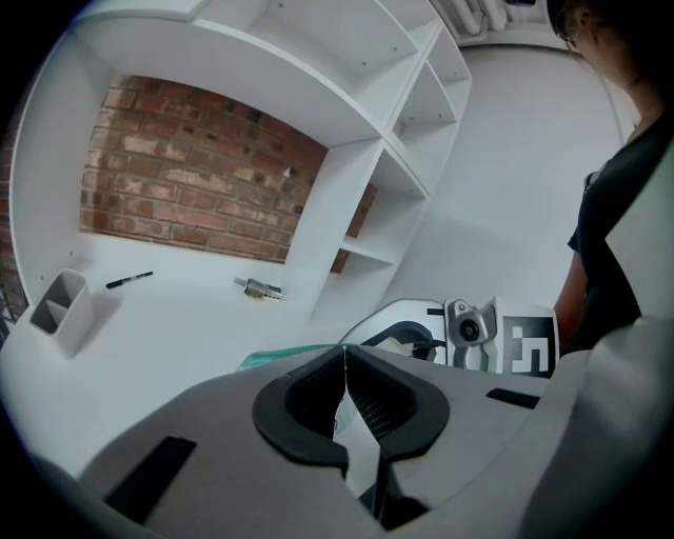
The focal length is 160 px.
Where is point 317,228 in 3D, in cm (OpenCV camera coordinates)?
(-6.5, -10.8, 42.0)

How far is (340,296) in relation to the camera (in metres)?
0.701

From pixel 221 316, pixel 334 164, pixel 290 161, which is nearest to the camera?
pixel 221 316

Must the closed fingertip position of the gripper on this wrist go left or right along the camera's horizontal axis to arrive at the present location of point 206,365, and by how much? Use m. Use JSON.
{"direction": "left", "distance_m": 0.246}

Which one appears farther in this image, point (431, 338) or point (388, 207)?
point (388, 207)

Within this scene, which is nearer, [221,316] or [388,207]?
[221,316]

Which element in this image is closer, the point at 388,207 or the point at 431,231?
the point at 388,207

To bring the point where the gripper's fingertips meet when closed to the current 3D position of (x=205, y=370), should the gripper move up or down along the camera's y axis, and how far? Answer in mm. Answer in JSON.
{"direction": "down", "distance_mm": 123}

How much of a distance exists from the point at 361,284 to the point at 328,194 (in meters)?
0.370

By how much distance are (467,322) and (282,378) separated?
132mm

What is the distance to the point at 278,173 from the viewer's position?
0.471 meters

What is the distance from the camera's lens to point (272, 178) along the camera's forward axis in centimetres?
46.8

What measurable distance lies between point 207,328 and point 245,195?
41.0 cm

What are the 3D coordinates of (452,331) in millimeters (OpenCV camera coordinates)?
(94, 53, 115)

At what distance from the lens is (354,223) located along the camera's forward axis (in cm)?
67.9

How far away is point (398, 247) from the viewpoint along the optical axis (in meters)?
0.535

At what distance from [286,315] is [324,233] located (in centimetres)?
26.0

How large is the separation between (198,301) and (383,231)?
2.067 ft

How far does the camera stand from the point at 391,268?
0.547 meters

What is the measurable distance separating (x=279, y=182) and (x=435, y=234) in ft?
2.158

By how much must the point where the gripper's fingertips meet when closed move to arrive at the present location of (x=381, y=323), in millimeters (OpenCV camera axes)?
(26, -6, 20)

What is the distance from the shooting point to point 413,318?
129 mm

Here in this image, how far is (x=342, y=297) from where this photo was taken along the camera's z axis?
69.8 centimetres

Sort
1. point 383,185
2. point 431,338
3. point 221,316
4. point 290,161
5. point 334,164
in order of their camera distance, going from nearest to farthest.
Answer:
1. point 431,338
2. point 221,316
3. point 334,164
4. point 290,161
5. point 383,185

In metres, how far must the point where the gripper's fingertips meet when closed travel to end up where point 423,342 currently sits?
0.068

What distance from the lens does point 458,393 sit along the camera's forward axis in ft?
0.144

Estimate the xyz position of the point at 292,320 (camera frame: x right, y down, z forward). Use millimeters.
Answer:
(-141, 149, 431)
